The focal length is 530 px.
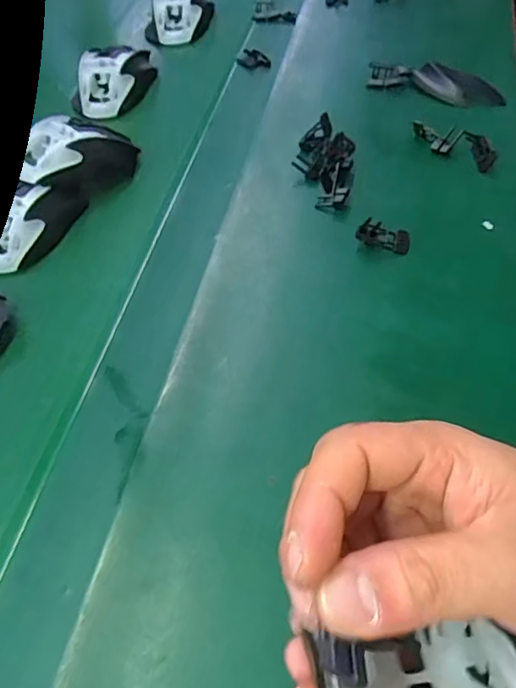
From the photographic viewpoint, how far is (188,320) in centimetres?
38.9

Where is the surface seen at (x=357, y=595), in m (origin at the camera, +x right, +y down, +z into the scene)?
(0.030, 0.077, 0.162)

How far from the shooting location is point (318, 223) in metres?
0.44

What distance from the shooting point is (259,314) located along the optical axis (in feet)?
1.28

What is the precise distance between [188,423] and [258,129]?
0.30 m

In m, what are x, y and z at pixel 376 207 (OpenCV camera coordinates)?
(0.100, -0.115, 0.449)

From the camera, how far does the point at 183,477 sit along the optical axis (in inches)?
12.56

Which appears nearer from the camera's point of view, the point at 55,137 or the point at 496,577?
the point at 496,577

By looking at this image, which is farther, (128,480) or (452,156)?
(452,156)

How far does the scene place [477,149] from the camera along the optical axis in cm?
47.2

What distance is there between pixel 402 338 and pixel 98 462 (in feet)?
0.73

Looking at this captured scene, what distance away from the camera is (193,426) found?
0.34 metres

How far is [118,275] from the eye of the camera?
0.43 metres

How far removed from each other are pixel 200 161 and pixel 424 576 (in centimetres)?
39.9

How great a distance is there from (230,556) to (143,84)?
18.76 inches

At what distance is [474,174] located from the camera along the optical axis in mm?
461

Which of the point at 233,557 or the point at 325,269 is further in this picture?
the point at 325,269

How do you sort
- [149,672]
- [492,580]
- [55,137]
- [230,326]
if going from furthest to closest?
[55,137]
[230,326]
[149,672]
[492,580]

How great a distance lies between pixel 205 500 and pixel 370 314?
179 mm

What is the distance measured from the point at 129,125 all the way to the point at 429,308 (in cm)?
35.1

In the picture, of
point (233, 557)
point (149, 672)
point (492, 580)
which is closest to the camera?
point (492, 580)

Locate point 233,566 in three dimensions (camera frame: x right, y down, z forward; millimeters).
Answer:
(-13, 123, 292)

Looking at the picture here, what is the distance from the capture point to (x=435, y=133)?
48.3 cm
